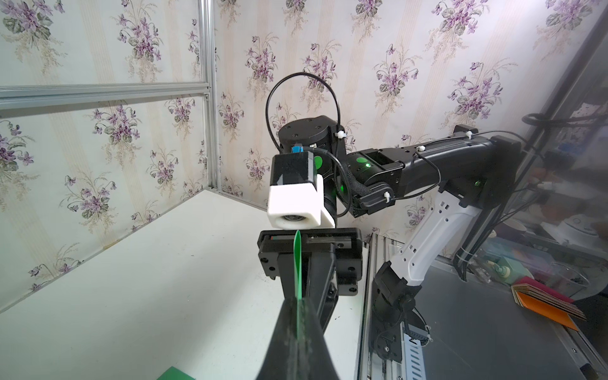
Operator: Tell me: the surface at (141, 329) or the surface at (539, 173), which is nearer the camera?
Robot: surface at (141, 329)
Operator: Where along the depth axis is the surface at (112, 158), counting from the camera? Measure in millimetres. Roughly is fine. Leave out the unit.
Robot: 591
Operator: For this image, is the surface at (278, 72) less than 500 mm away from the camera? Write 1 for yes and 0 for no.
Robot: 0
